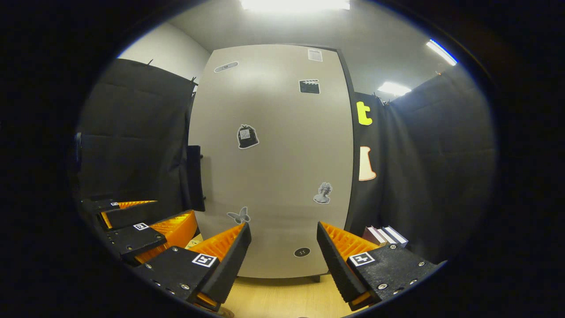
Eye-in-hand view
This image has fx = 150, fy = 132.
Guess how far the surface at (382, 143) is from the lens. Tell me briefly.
Close to 95.5 centimeters.
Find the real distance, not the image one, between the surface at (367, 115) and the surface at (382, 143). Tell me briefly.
34.1 centimeters
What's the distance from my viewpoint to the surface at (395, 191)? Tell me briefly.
It's roughly 74.5 centimeters from the lens.
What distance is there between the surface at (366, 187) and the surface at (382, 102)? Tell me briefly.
My estimate is 105.5 centimeters.
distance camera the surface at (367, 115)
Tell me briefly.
Around 106.6 centimeters.
